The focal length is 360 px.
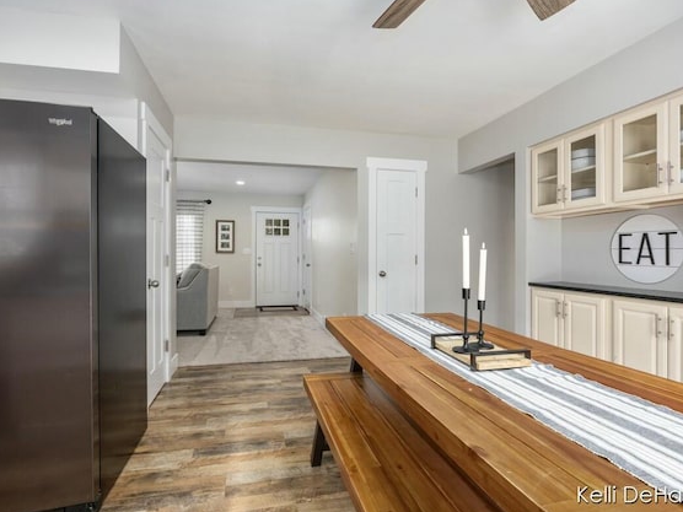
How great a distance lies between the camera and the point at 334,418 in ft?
4.91

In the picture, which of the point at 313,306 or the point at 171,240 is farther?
the point at 313,306

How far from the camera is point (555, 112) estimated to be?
2.81 meters

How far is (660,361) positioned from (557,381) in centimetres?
163

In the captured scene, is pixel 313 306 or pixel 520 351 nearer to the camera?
pixel 520 351

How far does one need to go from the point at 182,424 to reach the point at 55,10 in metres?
2.41

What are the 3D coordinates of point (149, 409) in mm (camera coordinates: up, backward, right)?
(-1063, -2459, -1334)

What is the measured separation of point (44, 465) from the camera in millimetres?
1369

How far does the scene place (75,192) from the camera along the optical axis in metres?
1.39

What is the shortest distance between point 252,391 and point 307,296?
4.24m

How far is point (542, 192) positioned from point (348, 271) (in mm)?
2127

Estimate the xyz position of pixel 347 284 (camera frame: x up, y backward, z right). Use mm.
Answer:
(-335, -4303, 59)

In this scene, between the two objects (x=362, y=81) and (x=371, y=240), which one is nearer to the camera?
(x=362, y=81)

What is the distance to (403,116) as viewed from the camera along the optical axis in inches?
130

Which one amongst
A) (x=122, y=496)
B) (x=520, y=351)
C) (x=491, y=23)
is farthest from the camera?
(x=491, y=23)

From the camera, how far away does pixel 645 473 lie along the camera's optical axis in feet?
1.98

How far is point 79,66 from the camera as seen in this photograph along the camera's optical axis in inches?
73.0

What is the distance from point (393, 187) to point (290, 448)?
2.70 meters

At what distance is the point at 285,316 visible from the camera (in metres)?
6.23

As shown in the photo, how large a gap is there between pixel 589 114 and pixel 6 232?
3317 millimetres

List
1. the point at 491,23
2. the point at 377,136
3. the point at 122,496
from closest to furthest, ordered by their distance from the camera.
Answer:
the point at 122,496
the point at 491,23
the point at 377,136

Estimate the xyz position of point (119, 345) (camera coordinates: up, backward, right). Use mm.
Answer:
(-435, -1721, -1078)

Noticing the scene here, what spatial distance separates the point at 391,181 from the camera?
3.83 meters
